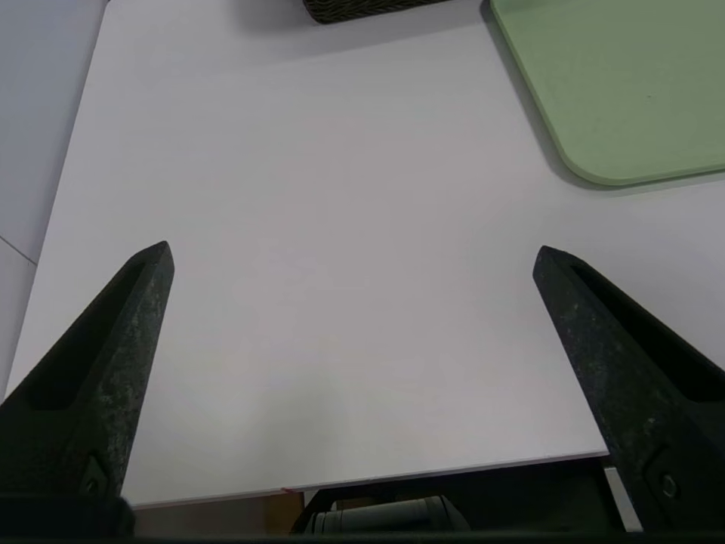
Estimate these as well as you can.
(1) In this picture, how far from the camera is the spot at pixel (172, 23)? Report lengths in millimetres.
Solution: about 537 millimetres
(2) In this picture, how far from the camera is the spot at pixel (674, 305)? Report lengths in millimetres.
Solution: about 313 millimetres
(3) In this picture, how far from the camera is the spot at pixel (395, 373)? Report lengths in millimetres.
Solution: about 305 millimetres
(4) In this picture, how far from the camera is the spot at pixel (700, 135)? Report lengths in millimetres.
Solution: about 376 millimetres
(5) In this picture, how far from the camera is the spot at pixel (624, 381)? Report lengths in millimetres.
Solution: about 94 millimetres
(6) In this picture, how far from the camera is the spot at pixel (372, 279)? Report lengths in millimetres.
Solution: about 342 millimetres
